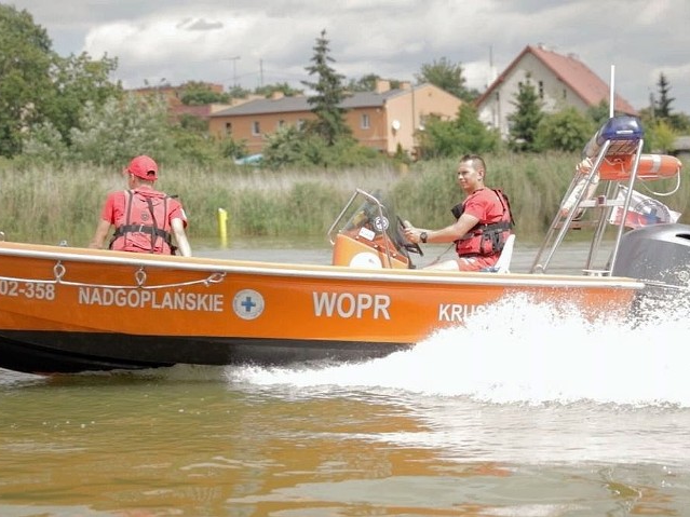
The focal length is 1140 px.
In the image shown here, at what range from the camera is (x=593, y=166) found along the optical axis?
777cm

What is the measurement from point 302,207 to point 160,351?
16.6 metres

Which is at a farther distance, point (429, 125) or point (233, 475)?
point (429, 125)

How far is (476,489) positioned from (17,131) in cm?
5257

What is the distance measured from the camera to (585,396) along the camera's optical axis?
692 cm

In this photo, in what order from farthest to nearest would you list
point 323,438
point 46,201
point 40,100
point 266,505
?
point 40,100, point 46,201, point 323,438, point 266,505

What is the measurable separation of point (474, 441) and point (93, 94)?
50751 millimetres

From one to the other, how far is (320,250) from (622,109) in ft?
200

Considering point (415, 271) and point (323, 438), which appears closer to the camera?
point (323, 438)

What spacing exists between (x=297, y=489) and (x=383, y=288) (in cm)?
255

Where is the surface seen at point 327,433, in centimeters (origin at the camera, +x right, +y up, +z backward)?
(-9, -94, -612)

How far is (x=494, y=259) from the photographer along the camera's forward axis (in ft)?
26.1

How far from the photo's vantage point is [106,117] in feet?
126

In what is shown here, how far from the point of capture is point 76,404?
23.4ft

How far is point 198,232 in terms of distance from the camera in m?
23.4

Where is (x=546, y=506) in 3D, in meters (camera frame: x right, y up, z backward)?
(0.81, -1.00, -4.60)

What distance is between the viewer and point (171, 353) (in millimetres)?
7551

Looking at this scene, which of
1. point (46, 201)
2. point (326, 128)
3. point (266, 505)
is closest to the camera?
point (266, 505)

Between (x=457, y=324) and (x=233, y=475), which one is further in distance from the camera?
(x=457, y=324)

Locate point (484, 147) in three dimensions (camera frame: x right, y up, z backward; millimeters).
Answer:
(6642, 5304, -54522)

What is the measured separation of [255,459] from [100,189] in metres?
17.7

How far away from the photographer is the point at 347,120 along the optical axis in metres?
74.8

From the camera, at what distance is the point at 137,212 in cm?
756
